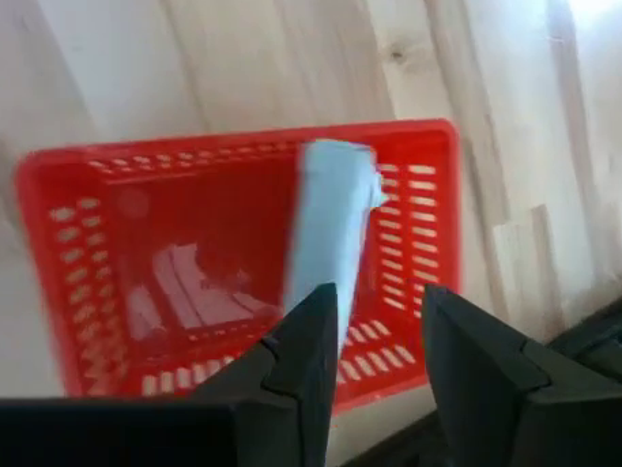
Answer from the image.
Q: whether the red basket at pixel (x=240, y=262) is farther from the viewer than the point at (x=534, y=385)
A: Yes
